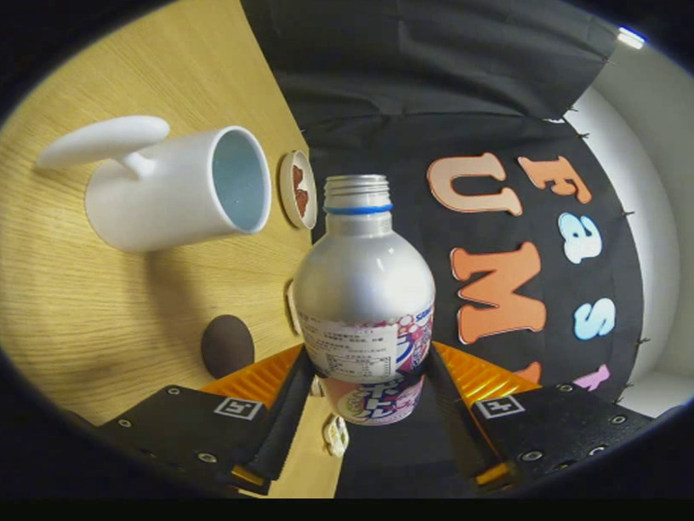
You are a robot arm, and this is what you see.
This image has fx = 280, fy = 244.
1. Because of the dark round coaster at (228,350), which side of the frame is the risky lane, right or left?
left
2. Trimming one side off the image so that the white cup at (179,192) is cut out, which side goes, the right or left?
left
3. Which side of the white cup at (179,192), left or right as the camera sees it, would you poke so that it slides closer to the bottle at (364,279)?
left
